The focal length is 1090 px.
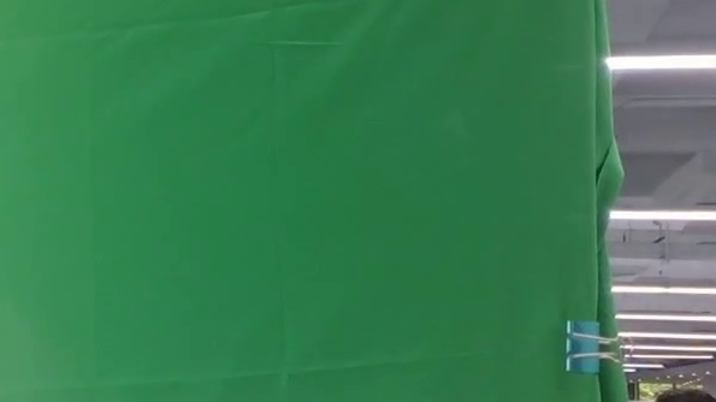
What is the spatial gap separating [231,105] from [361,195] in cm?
10.4

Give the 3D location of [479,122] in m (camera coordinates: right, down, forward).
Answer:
(0.077, -0.050, 0.705)

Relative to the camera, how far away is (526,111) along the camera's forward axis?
70.3 cm

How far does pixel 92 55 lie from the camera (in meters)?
0.720

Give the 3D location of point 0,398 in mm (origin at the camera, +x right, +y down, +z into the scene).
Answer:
(-233, 129, 695)

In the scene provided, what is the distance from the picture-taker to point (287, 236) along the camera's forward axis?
0.702m

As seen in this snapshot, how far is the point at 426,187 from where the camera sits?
70.1 cm

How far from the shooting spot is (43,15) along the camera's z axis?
0.724 metres

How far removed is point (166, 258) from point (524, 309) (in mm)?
230

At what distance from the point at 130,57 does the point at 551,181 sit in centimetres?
28.5

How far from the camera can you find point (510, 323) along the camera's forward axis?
687mm

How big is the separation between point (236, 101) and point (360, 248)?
12.6cm

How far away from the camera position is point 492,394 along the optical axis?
683 mm

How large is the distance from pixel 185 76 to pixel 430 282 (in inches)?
8.24

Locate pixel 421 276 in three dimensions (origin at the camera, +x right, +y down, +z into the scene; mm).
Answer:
(40, 48, 695)

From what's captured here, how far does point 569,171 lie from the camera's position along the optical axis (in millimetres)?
697

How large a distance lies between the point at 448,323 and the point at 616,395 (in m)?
0.109

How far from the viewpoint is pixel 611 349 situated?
2.243 ft
